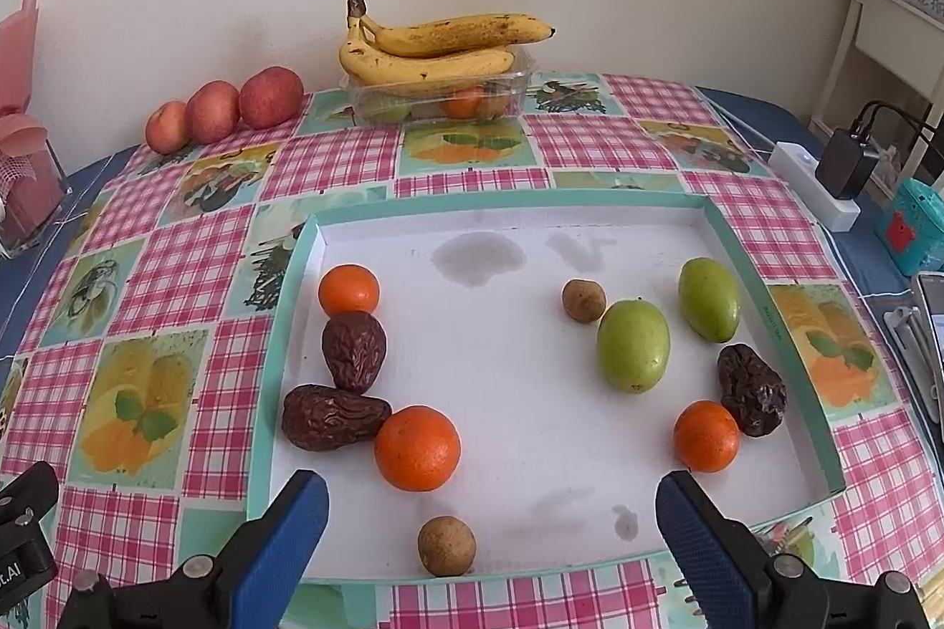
- Out of the green fruit located at (632, 345) and the small round brown fruit located at (445, 536), which is bigger in real life?
- the green fruit
- Which side of the image would the small round brown fruit located at (445, 536) move toward on its way to the green fruit located at (632, 345), the left or the right?
- right
- Which way across the photo must the small orange located at (417, 443) be dragged so that it reaches the green fruit located at (632, 345)? Answer right or left.
- right
- Would the gripper, opening to 7 cm, be wide enough for the small orange located at (417, 443)?
- yep
- Relative to the photo, should the small round brown fruit located at (445, 536) be pushed down or up so it arrives at the green fruit located at (632, 345)?
- up
- To reach the small orange located at (417, 443), which vertical direction in the picture must the green fruit located at (632, 345) travel?
- down
